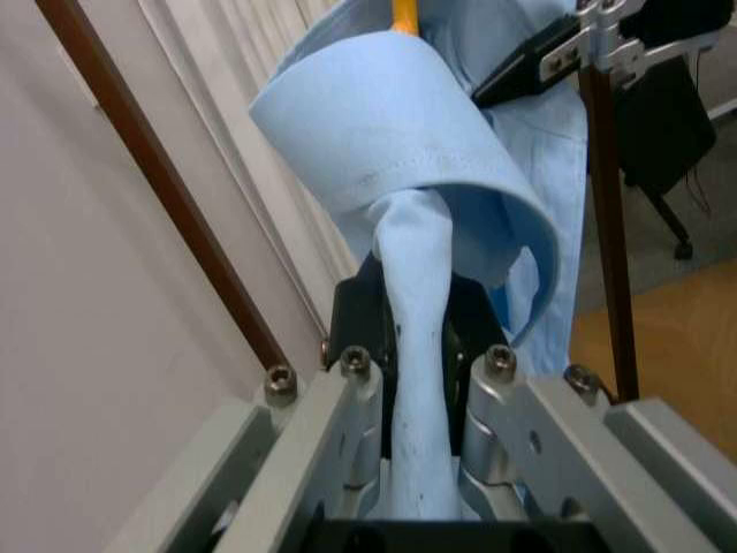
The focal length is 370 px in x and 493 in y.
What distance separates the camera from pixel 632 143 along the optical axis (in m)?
1.138

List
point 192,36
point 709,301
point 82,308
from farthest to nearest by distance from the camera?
point 709,301 → point 192,36 → point 82,308

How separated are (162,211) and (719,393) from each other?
5.041 feet

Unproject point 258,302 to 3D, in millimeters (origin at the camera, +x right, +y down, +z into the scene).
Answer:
(-283, 46, 993)

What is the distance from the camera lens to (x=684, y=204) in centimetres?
149.3

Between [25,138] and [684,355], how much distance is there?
5.564 ft

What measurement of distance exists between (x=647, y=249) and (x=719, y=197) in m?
0.305

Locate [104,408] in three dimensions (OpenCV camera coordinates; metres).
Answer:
(-0.391, 0.145, 0.554)

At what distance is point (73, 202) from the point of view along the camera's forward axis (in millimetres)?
599

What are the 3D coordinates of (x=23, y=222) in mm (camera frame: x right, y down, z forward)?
(-484, -60, 524)

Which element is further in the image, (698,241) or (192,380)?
(698,241)

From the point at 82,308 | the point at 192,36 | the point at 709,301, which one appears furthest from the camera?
the point at 709,301

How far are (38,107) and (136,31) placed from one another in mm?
331

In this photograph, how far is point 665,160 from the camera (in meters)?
1.158

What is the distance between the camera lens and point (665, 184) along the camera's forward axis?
3.916ft

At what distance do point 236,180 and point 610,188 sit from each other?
2.981 feet

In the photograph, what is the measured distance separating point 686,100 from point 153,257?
1.451 meters

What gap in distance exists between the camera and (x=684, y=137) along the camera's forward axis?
1127 millimetres

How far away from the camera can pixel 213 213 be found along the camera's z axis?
3.024 ft

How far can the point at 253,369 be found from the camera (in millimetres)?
934

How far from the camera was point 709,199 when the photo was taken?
1.455m

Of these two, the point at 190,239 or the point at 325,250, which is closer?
the point at 190,239

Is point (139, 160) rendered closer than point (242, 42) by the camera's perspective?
Yes
